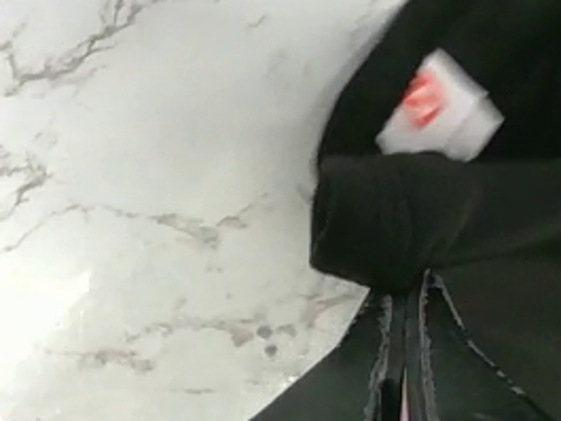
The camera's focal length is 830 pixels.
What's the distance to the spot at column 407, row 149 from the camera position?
0.214 metres

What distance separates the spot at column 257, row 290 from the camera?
0.208 metres

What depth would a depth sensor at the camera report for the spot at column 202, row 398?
0.209 metres

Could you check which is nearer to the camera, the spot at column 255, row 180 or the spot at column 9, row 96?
the spot at column 9, row 96

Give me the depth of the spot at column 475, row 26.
0.217 metres

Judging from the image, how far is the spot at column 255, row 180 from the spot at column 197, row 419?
0.061 metres

